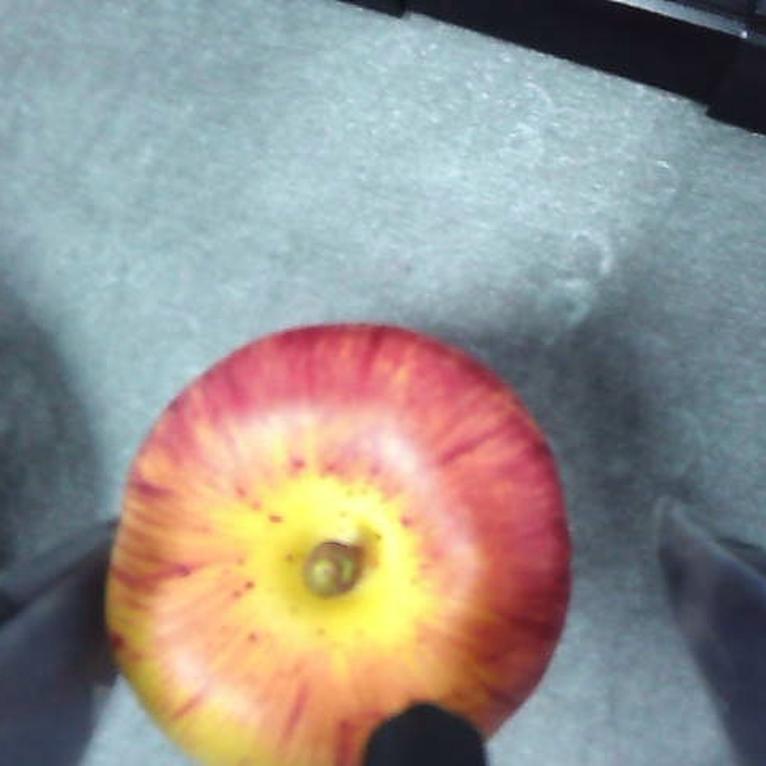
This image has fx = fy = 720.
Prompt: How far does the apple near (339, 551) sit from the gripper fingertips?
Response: 0.041 meters

